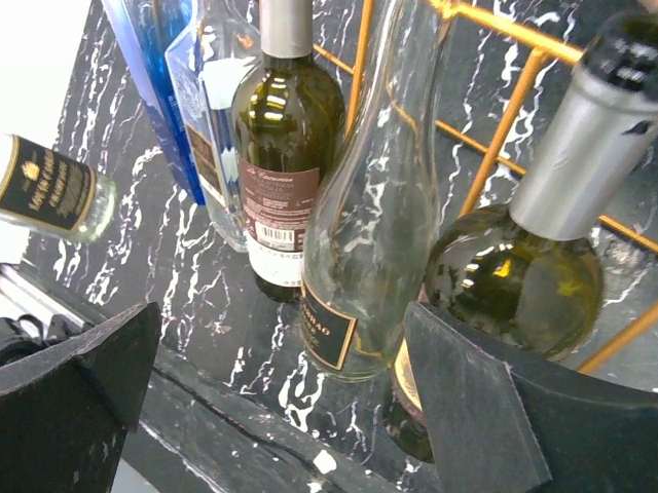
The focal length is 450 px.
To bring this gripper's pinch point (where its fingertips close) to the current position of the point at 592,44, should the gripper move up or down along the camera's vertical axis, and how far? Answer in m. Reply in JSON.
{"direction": "up", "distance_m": 0.075}

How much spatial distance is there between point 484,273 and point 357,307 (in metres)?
0.094

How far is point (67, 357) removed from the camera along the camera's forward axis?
0.087 m

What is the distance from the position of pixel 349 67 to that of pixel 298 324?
25.9cm

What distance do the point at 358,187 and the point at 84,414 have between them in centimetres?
16.5

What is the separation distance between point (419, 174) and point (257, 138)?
0.106 m

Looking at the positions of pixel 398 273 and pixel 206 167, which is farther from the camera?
pixel 206 167

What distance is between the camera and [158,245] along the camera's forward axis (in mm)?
549

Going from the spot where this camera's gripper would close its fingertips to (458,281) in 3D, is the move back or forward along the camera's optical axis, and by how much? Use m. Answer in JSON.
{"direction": "forward", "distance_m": 0.050}

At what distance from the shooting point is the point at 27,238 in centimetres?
71.4

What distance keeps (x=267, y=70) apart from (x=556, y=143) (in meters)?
0.165

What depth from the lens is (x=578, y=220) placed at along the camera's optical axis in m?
0.159

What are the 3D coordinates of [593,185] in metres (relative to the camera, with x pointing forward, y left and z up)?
(0.148, -0.083, 0.019)

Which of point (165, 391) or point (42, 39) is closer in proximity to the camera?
point (165, 391)

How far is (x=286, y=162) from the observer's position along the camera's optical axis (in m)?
0.271

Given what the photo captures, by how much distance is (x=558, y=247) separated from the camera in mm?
171

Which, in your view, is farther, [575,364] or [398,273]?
[575,364]

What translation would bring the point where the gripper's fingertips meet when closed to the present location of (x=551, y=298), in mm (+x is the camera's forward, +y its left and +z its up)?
(32, -107, -1)

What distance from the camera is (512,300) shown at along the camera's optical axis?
0.184 metres

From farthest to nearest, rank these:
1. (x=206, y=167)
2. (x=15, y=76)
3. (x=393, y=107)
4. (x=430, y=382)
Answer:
(x=15, y=76)
(x=206, y=167)
(x=393, y=107)
(x=430, y=382)

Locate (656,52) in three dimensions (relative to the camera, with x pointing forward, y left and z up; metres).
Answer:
(0.120, -0.082, 0.049)

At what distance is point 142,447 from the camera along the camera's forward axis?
51.1 cm

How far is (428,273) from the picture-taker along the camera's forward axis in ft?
0.712

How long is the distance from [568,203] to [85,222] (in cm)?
42.1

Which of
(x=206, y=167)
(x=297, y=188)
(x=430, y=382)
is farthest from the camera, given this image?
(x=206, y=167)

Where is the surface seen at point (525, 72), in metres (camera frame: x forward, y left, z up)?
(0.172, -0.072, 0.065)

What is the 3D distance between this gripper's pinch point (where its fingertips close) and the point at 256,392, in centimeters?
33.3
